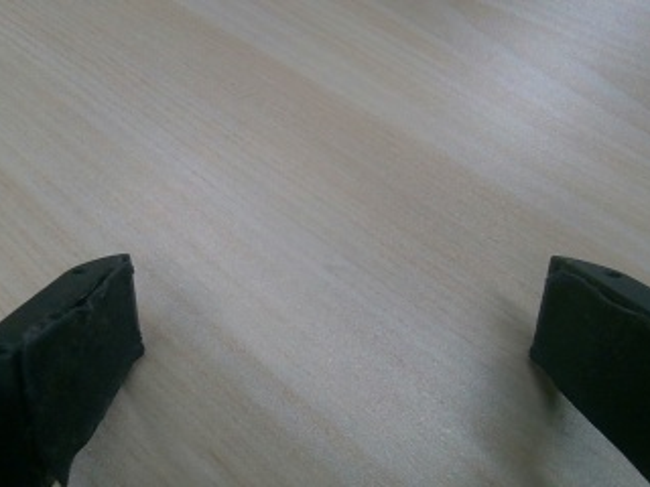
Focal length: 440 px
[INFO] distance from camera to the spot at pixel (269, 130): 128 millimeters
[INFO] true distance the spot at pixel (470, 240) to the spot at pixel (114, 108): 108 millimeters
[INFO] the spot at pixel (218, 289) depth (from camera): 104 millimeters
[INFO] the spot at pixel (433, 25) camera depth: 154 millimeters
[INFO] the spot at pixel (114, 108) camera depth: 128 millimeters
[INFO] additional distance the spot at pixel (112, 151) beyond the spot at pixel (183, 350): 24 millimeters
